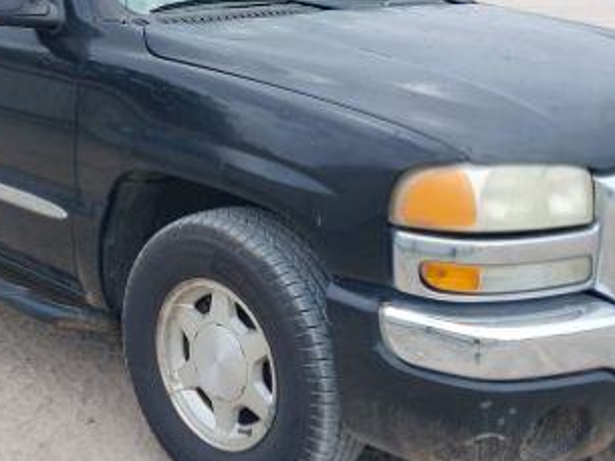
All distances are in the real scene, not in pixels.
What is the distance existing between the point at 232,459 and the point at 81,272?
816 mm

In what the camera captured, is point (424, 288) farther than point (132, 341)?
No

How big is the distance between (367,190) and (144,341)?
98 cm

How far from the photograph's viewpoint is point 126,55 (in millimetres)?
3118

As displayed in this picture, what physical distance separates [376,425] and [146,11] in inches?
58.1

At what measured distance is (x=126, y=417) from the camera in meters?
3.62

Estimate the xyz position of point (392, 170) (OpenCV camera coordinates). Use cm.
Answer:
(19, -14, 252)

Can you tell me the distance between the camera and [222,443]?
3085mm

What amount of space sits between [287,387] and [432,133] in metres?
0.75

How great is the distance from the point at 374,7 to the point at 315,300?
141 centimetres

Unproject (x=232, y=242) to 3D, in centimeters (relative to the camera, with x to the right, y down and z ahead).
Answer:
(-19, 3, 280)

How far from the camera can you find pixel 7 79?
3.49 meters

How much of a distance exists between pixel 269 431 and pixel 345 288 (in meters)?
0.52

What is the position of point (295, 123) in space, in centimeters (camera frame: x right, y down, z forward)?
(-3, -26, 268)

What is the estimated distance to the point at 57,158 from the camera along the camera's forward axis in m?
3.35

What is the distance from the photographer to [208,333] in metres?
3.02

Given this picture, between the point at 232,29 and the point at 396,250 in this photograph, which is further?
the point at 232,29

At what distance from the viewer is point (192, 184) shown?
123 inches

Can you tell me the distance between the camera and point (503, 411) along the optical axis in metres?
2.53

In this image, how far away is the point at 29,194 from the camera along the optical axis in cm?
351
